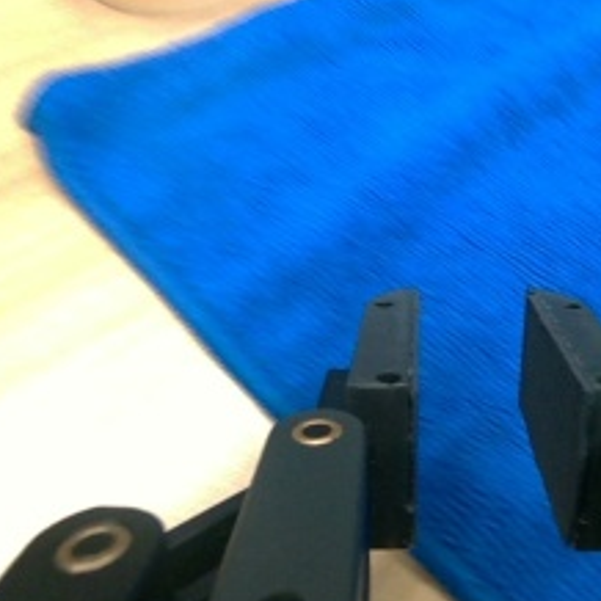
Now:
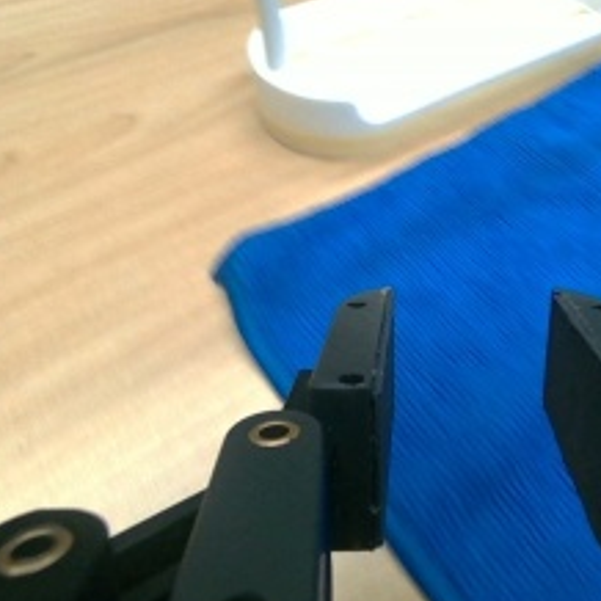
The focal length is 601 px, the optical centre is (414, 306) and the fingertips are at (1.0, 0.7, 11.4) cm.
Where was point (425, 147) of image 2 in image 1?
[258, 1]
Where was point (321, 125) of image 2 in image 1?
out of view
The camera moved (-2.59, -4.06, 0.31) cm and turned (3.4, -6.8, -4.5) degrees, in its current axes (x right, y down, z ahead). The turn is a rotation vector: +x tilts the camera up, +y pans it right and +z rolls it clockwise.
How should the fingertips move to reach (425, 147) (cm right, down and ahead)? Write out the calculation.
Same point in image 1: (258, 1)
Lens distortion: small
Without the rotation = (258, 1) rotated by (-3.4, 6.8, 4.5) degrees = (357, 42)
Shift in y = 42 − 147 = -105 px
Pixels from centre = 42 − 306 = -264 px
Depth = (focal length × move down − pixels from centre × move ahead) / shift = (601 × (-4.06) − (-264) × 0.31) / (-105) = (-2440.06 − (-81.84)) / (-105) = -2358.22 / (-105) = 22.5 cm
Right of the camera = (x − centre x) × depth / focal length = (425 − 414) × 22.5 / 601 = 0.4 cm
Down from the camera = (y − centre y) × depth / focal length = (147 − 306) × 22.5 / 601 = -6.0 cm
From the fingertips = (right, down, depth) − fingertips = (0.4, -6.0, 22.5) − (1.0, 0.7, 11.4) = (-0.6, -6.7, 11.1) cm
Is that point where the fingertips would close? no
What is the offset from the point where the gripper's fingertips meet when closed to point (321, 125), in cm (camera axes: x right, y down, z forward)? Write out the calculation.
Same point in image 1: out of view, so can't triangulate
Estimated depth ≈ 20.8 cm
Right of the camera = (x − centre x) × depth / focal length = (321 − 414) × 20.8 / 601 = -3.2 cm
Down from the camera = (y − centre y) × depth / focal length = (125 − 306) × 20.8 / 601 = -6.3 cm
From the fingertips = (right, down, depth) − fingertips = (-3.2, -6.3, 20.8) − (1.0, 0.7, 11.4) = (-4.2, -7.0, 9.4) cm
Is that point where the fingertips would close? no
